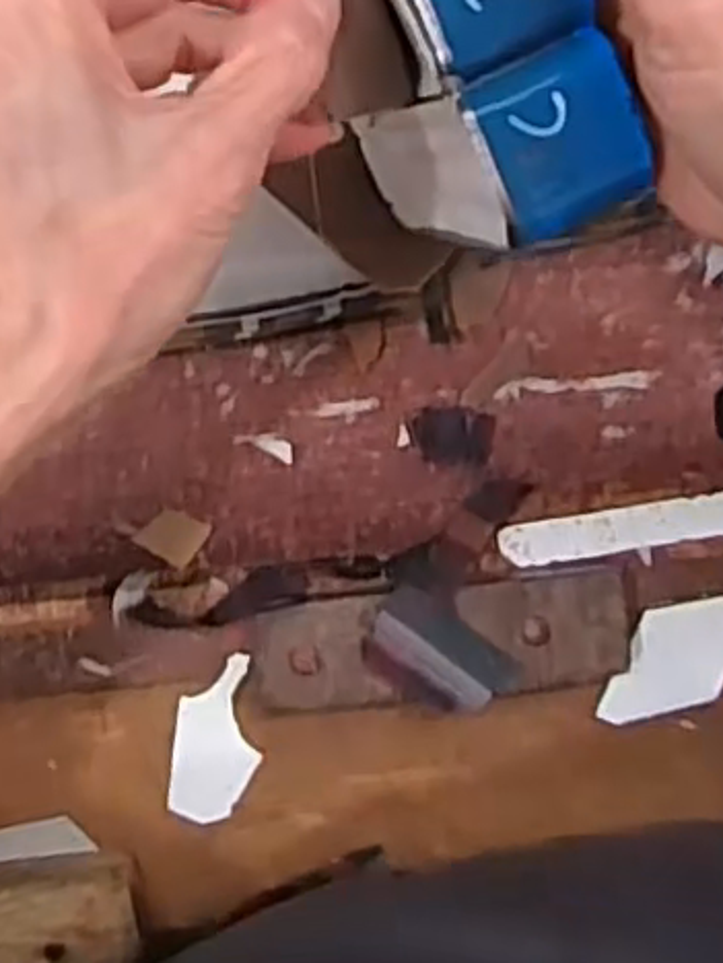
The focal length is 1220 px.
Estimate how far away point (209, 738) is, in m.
0.43
